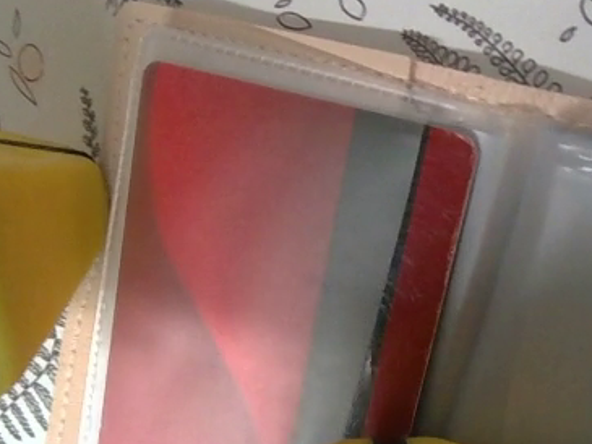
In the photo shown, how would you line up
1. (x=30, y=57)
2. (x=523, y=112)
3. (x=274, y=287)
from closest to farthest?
(x=523, y=112) → (x=274, y=287) → (x=30, y=57)

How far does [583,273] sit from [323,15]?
0.054 meters

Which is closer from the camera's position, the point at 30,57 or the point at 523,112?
the point at 523,112

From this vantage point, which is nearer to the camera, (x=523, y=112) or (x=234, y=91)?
(x=523, y=112)

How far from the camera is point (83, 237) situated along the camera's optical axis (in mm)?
113

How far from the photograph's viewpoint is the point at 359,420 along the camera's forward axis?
3.72 inches

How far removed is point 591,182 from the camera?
75 millimetres

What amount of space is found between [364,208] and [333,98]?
17 millimetres

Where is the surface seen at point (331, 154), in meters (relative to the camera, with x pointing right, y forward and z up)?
(0.005, 0.093, 0.010)

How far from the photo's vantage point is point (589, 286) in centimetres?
7.6

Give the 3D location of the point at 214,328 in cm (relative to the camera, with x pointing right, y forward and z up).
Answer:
(-1.3, 10.7, -1.8)

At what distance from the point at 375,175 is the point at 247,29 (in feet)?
0.112

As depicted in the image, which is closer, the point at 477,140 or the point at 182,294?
the point at 477,140

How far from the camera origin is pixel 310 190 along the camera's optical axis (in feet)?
0.311

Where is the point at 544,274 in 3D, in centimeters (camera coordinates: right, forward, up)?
(3.2, 7.9, -0.7)

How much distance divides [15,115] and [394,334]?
93mm

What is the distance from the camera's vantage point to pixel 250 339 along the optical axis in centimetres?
10.4

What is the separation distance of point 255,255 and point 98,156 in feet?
0.141

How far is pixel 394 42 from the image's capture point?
0.091 m

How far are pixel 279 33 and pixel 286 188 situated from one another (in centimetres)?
2.5

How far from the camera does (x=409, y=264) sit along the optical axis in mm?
87

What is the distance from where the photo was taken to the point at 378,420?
9.3cm

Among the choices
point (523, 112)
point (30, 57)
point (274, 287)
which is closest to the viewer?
point (523, 112)
